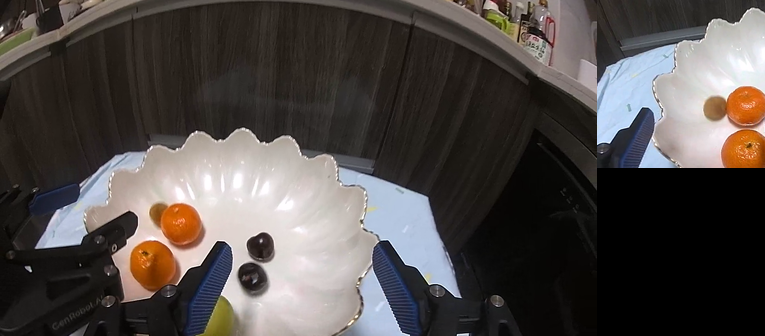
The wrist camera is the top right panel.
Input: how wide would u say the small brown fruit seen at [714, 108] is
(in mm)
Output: 26 mm
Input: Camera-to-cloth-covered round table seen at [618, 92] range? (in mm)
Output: 275 mm
